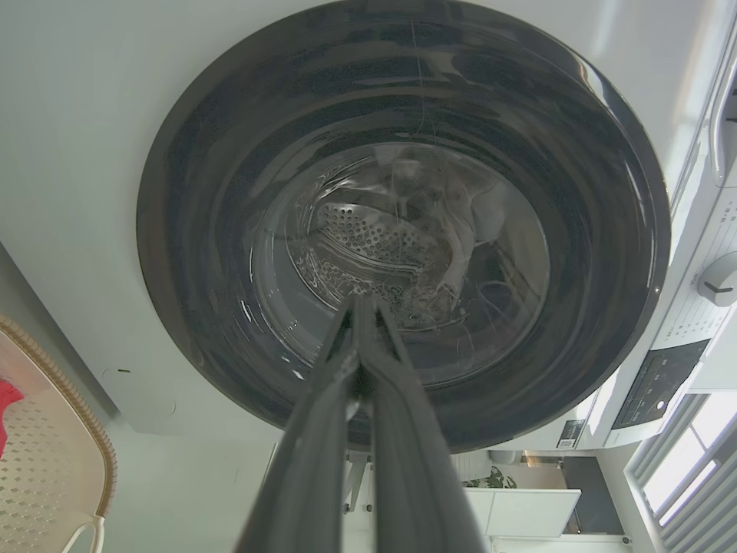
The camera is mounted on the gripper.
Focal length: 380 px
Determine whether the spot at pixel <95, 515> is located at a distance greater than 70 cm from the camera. Nope
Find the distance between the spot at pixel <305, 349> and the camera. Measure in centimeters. Roughly 46.7 cm
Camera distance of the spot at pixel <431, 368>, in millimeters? Roughly 477 mm
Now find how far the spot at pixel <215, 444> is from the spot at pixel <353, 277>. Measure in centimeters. Roughly 38.4 cm
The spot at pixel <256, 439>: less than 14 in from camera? Nope
